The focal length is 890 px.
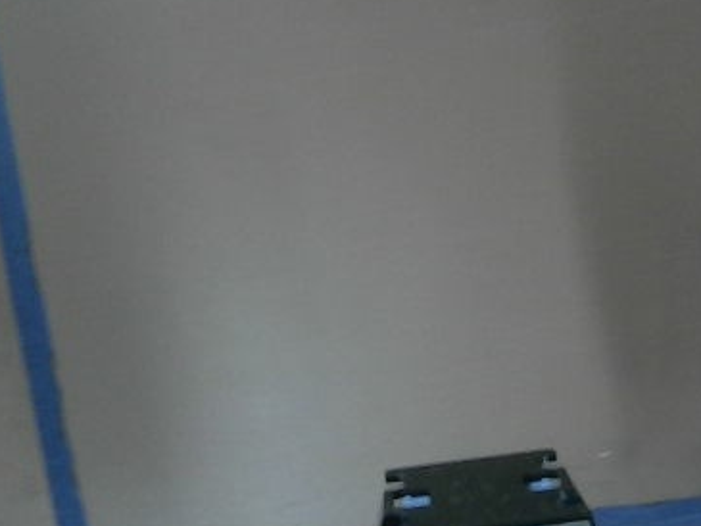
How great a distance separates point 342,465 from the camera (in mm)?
270

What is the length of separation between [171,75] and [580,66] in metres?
0.117

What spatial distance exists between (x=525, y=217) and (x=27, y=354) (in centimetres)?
15.5

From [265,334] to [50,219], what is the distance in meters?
0.072

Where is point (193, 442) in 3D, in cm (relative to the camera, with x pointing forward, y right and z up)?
(27.5, -4.8, -5.5)

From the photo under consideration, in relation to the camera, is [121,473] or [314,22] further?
[121,473]

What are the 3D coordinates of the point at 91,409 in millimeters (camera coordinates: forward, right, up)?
(278, -79, -45)

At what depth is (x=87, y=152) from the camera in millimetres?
269

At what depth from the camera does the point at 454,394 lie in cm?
26.3

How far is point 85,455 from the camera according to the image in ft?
0.917

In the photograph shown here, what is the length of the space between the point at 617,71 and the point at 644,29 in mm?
13

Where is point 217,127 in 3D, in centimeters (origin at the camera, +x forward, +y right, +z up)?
(26.3, -3.8, 3.9)

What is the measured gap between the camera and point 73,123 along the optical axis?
0.268 m

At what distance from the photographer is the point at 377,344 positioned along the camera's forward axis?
0.866 feet

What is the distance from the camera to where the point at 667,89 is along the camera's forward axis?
245 millimetres

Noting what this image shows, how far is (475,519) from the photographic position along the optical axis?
136 mm

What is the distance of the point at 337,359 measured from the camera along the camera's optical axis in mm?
266

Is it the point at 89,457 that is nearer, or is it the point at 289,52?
the point at 289,52

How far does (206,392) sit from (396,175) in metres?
0.087

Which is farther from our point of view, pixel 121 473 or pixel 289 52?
pixel 121 473

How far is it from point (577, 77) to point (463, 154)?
0.125ft
